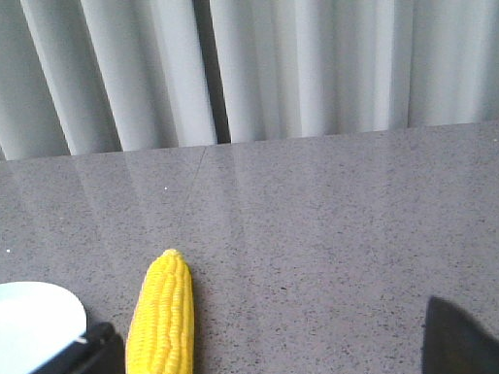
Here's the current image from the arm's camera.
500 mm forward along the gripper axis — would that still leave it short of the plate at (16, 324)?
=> nope
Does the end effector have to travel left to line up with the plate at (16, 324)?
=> yep
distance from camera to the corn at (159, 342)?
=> approx. 341 mm
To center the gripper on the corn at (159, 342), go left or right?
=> left
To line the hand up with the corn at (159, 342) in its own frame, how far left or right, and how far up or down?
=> left 81 mm, down 129 mm
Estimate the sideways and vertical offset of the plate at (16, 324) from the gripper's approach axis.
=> left 231 mm, down 168 mm
